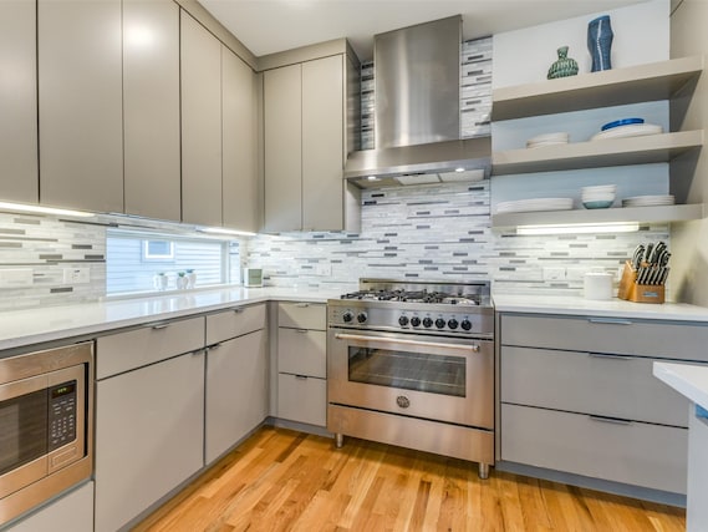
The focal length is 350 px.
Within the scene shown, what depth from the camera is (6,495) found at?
1039 mm

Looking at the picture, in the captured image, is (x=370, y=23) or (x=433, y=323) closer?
(x=433, y=323)

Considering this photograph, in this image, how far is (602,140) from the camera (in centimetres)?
203

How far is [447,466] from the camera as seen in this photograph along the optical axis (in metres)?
2.06

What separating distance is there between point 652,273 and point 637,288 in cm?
11

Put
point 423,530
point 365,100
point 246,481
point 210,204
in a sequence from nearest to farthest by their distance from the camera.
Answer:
point 423,530 → point 246,481 → point 210,204 → point 365,100

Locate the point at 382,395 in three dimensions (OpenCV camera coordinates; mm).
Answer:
(167, 772, 2112)

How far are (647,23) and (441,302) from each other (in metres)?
2.09

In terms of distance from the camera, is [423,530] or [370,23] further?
[370,23]

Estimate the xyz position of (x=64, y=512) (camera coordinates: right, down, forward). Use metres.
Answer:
(-1.01, 0.86, 1.18)

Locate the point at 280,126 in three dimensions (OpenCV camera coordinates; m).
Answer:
(-0.57, -1.07, 2.69)

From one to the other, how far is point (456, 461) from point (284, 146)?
7.98ft

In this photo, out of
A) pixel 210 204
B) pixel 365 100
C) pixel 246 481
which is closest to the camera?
pixel 246 481

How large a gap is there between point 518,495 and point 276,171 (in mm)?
2526

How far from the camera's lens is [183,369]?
167cm

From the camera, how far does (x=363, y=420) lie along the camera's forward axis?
215 cm

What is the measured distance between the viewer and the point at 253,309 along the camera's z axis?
86.6 inches

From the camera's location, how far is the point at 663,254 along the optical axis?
2.01 m

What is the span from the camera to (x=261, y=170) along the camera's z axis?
274 centimetres

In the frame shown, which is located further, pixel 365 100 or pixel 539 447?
pixel 365 100

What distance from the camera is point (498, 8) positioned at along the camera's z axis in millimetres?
2224

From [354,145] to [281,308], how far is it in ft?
4.34

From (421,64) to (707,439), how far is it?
93.0 inches
